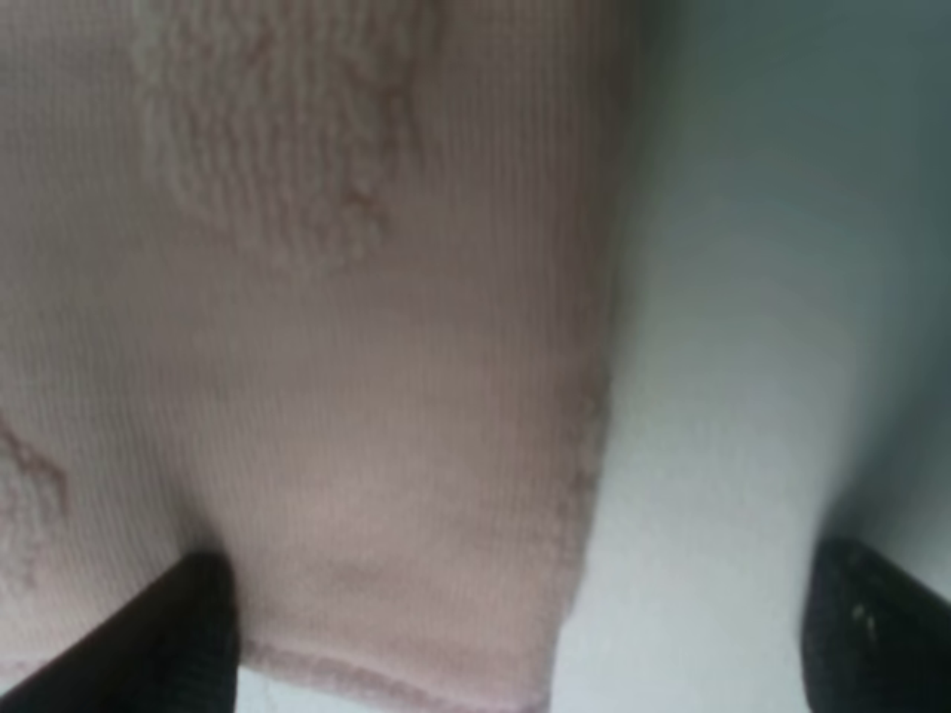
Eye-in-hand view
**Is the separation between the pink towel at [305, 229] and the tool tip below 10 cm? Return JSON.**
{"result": true}

